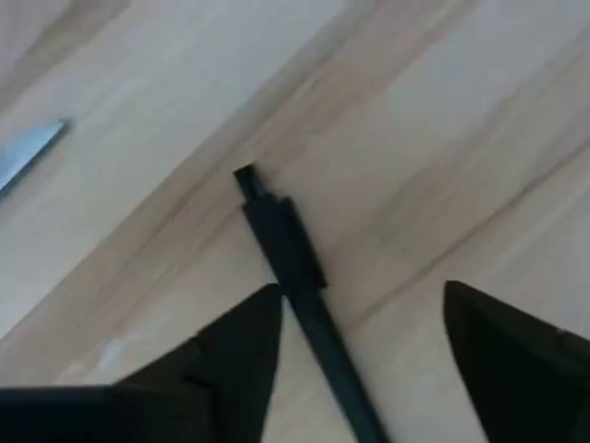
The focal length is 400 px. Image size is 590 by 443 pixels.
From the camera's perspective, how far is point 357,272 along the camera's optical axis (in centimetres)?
12.0

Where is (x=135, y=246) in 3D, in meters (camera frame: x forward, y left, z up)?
(0.121, 0.047, -0.008)

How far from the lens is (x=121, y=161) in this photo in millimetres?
116

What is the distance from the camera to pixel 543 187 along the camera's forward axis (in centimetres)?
11.2

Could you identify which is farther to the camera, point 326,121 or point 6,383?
point 6,383

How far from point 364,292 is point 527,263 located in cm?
5.1

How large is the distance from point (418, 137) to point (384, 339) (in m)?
0.06

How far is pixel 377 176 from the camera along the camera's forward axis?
0.11 metres

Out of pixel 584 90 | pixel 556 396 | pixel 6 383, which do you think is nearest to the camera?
pixel 556 396

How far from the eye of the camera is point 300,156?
0.11 meters

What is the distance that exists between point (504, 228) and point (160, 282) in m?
0.10

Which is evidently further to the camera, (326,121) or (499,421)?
(326,121)

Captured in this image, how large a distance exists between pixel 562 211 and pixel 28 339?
0.17 m

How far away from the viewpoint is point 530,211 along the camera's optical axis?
114mm

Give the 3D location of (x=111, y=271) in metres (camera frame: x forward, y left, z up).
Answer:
(0.123, 0.055, -0.015)

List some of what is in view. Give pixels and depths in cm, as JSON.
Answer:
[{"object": "black pen", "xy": [296, 263], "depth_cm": 11.7}]

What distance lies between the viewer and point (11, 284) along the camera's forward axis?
4.95 inches

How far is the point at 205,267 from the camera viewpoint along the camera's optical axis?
0.12 metres
